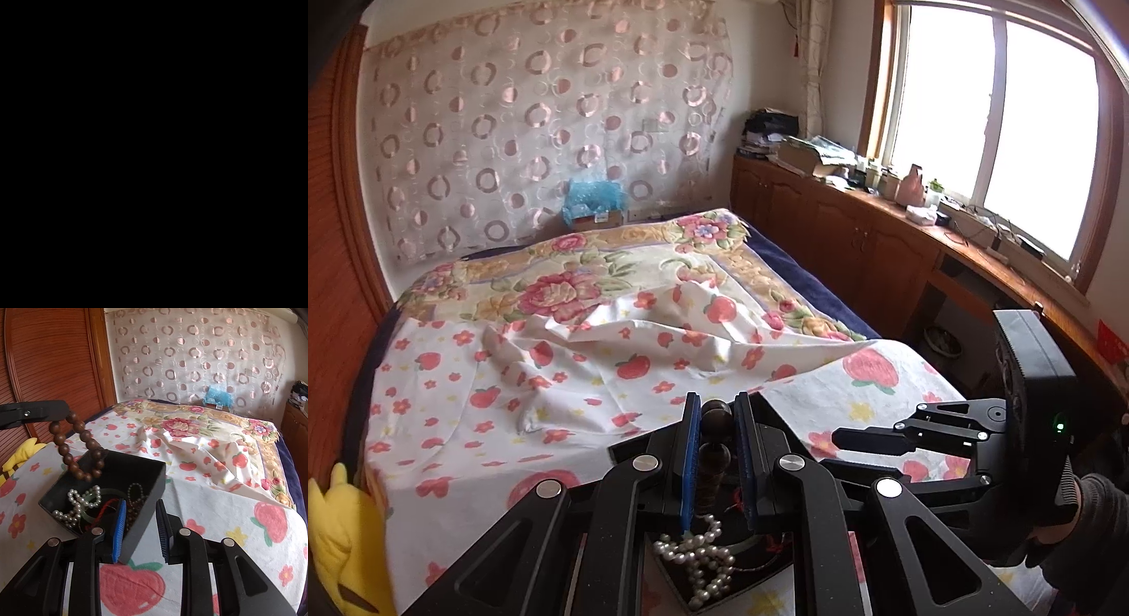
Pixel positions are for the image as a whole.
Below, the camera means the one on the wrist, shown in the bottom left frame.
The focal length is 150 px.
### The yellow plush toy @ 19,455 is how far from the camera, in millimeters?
414 millimeters.

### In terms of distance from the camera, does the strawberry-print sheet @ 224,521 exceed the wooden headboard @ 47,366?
No

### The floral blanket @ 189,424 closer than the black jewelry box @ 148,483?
No

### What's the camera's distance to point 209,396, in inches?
63.7 inches.

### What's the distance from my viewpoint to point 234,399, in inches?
Somewhere near 59.7 inches.

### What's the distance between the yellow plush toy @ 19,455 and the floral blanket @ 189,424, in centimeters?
Around 100.7 centimeters, point to point.

